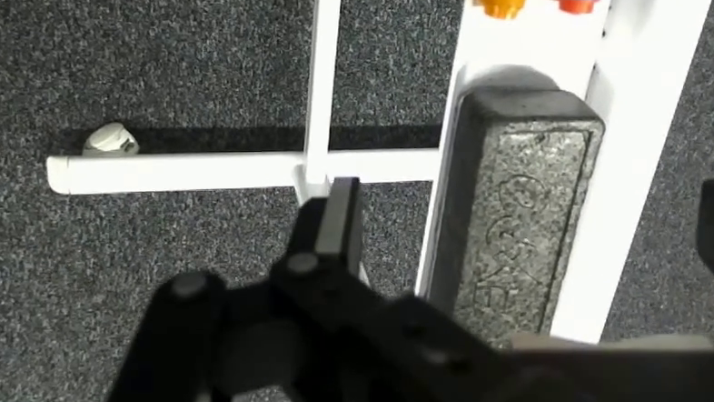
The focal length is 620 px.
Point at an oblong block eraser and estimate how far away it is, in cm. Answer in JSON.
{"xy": [523, 215], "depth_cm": 24.5}
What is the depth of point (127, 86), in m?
0.973
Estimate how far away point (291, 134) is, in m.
1.088
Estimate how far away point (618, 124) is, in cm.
25.6
